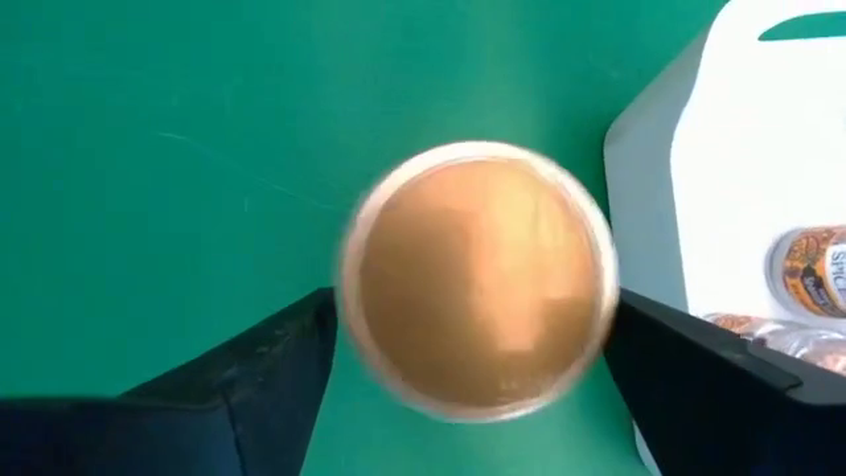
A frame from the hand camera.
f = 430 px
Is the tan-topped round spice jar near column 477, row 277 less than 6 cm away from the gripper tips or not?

Yes.

